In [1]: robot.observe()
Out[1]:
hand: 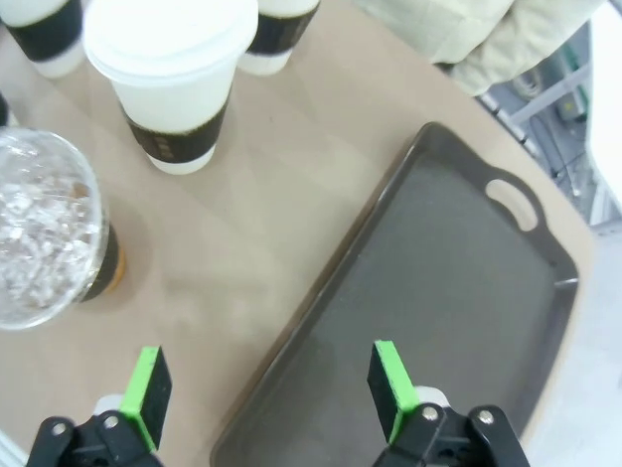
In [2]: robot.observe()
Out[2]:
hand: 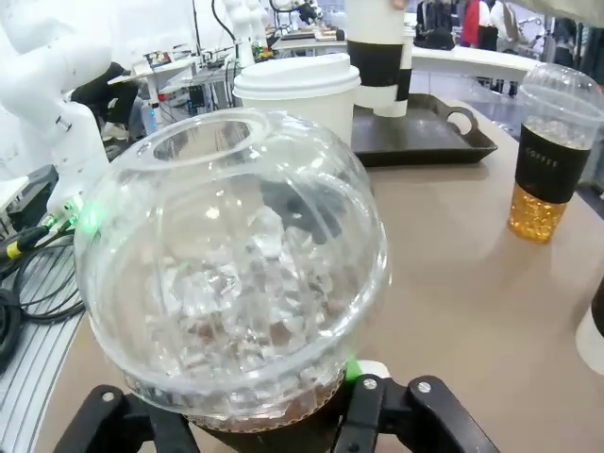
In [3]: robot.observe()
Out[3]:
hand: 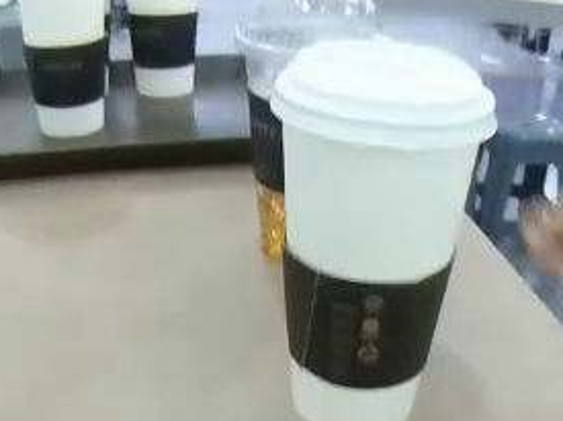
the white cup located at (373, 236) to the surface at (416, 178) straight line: 3 centimeters.
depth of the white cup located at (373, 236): 28 centimeters.
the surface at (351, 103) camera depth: 27 centimeters.
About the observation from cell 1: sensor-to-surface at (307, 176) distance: 32 centimeters.
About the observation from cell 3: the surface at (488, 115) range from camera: 28 centimeters.
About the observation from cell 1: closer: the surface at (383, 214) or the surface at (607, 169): The surface at (383, 214).
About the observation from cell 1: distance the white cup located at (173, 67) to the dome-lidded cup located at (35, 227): 9 centimeters.
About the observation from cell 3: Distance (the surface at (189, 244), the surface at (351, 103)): 27 centimeters.
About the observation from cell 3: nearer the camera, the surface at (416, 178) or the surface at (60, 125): The surface at (416, 178).
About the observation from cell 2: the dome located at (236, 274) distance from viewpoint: 8 centimeters.
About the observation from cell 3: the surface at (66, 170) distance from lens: 61 centimeters.
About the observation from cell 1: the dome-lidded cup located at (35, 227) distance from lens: 11 centimeters.
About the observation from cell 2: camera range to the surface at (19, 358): 38 centimeters.
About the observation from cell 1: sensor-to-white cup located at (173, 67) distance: 14 centimeters.
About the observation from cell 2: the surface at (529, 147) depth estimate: 26 centimeters.
